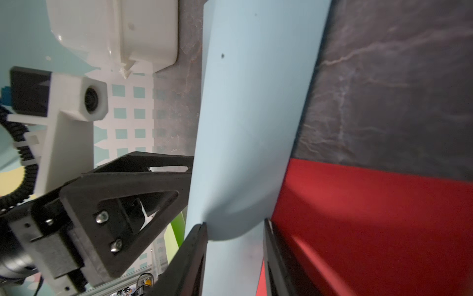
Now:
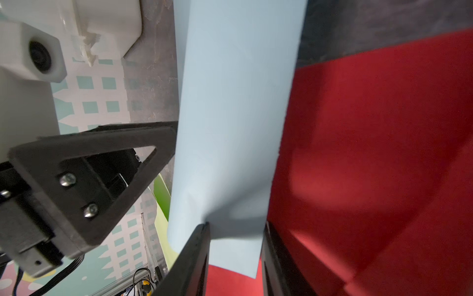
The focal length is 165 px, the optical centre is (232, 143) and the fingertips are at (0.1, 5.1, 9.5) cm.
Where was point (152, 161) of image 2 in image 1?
[173, 205]
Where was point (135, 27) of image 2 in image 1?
[171, 55]
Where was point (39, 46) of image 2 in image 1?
[91, 92]
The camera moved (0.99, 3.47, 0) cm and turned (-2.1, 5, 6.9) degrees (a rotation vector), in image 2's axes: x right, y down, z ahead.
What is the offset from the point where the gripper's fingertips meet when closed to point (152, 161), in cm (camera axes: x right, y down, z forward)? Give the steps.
Match in image 1: (173, 205)
Lens distortion: small, but non-square pixels can throw off triangulation
Estimated depth ≈ 11.3 cm
Right of the camera = (x − centre x) × depth ÷ focal length = (152 − 232) × 11.3 ÷ 165 = -5.5 cm
Down from the camera = (y − centre y) × depth ÷ focal length = (161 − 143) × 11.3 ÷ 165 = 1.2 cm
Offset = (right, down, depth) − fingertips = (-5.5, 1.2, 11.3) − (0.1, 5.1, 9.5) = (-5.6, -3.9, 1.8) cm
Between the fingers? no
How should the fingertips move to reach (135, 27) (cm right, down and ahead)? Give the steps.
Match in image 1: (171, 55)
Lens distortion: small
Without the rotation = (171, 55) rotated by (2.1, -5, -6.9) degrees = (141, 53)
Disparity in y = 53 − 27 = 26 px
Pixels from centre = 53 − 143 = -90 px
Depth = (focal length × move down − pixels from centre × move ahead) ÷ disparity = (165 × 3.47 − (-90) × 0) ÷ 26 = (572.55 − 0) ÷ 26 = 572.55 ÷ 26 = 22.0 cm
Right of the camera ≈ -12.9 cm
Down from the camera ≈ -14.4 cm
Offset = (right, down, depth) − fingertips = (-12.9, -14.4, 22.0) − (0.1, 5.1, 9.5) = (-13.0, -19.5, 12.5) cm
Between the fingers? no
